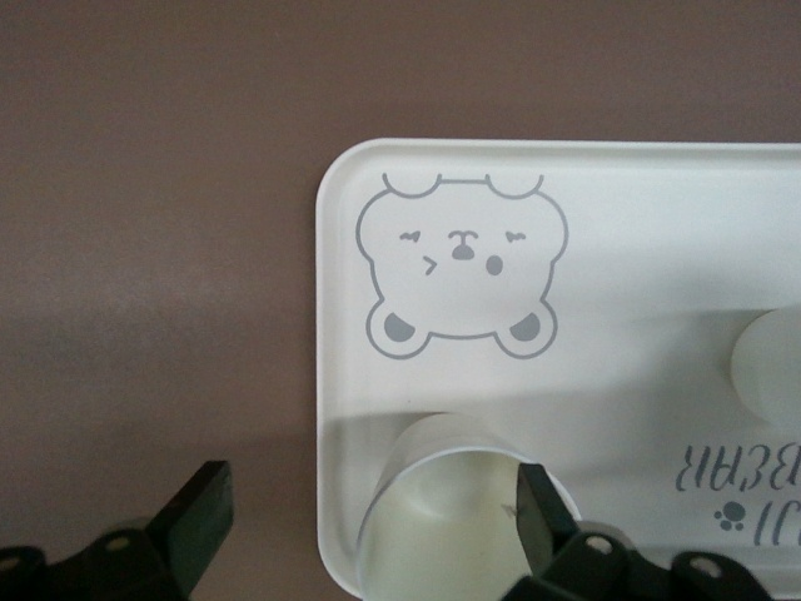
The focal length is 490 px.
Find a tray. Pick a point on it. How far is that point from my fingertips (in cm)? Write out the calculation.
Where the fingertips would meet: pixel (374, 489), depth ≈ 16.4 cm
Tray: pixel (560, 293), depth ≈ 23.9 cm
Forward = object depth - fingertip depth = 23.9 - 16.4 = 7.5 cm
Right of the fingertips ≈ 8.7 cm
Down from the fingertips ≈ -6.8 cm
Distance = sqrt(forward^2 + right^2 + down^2) = sqrt(7.5^2 + 8.7^2 + (-6.8)^2) = 13.3 cm
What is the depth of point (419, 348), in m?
0.239
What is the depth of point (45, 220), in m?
0.236
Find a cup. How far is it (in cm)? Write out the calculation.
Position in the image: (766, 357)
Opposite edges: (765, 313), (765, 420)
Size in pixels = 420 - 313 = 107 px
Actual size ≈ 5.1 cm
Distance from the camera = focal length * actual size / size in pixels = 490 * 5.1 / 107 = 23.4 cm
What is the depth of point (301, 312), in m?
0.239
